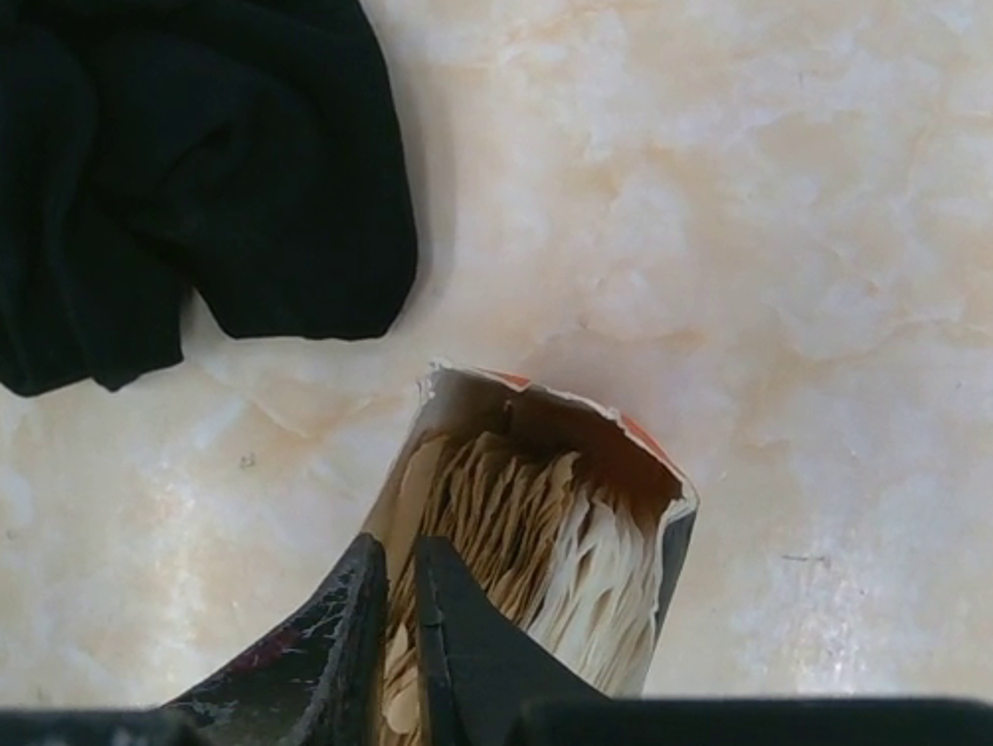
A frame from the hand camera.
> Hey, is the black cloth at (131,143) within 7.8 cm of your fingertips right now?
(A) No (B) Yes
A
